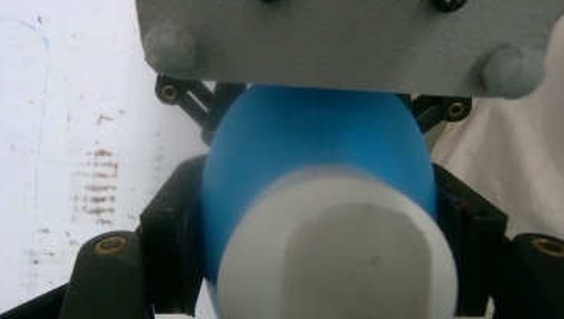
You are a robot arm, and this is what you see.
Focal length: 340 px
(1) What's the straight distance from the point at [117, 141] over to the white cap at [336, 261] in mm? Tell me briefly.
Solution: 312 millimetres
(2) the white cap at [336, 261] further than 20 millimetres from cam
Answer yes or no.
Solution: Yes
(3) Is the point at [127, 17] more distant from the camera than 200 millimetres? Answer yes or no.
Solution: Yes
(4) Which sits in front relative to the camera, the point at [525, 121] or the point at [444, 302]? Tell me briefly.
Solution: Going with the point at [444, 302].
(5) How far back from the lens is the point at [117, 141] in mm? Tell me briefly.
Solution: The camera is 320 millimetres from the point at [117, 141].
(6) please estimate depth for the point at [71, 68]
Answer in mm. Tell me briefly.
Solution: The depth is 317 millimetres.
(7) How much distance lies between the point at [444, 302] and the point at [16, 152], point to point in mm? Tell me briefly.
Solution: Around 385 millimetres, point to point.
